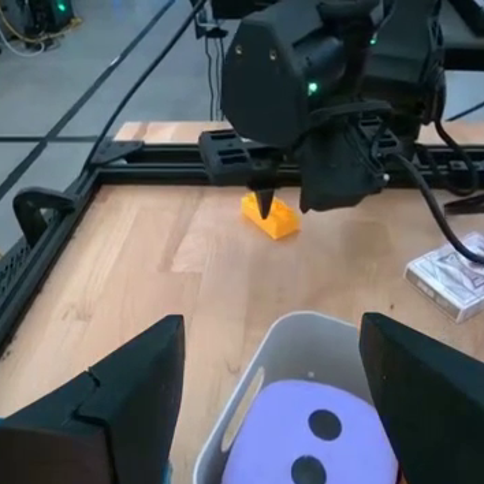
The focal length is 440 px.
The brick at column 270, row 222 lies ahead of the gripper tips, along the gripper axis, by 35.6 cm.
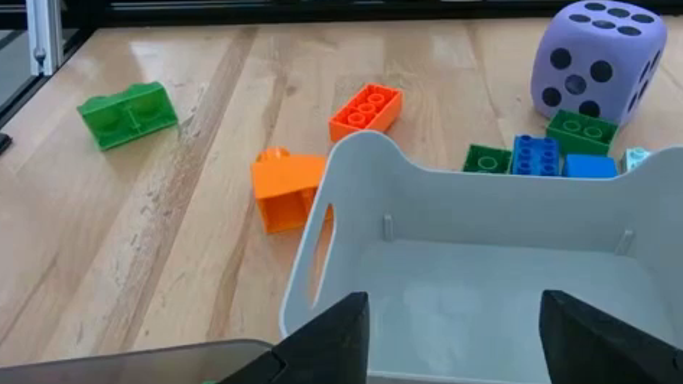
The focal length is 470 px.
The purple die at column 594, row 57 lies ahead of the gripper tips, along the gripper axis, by 26.7 cm.
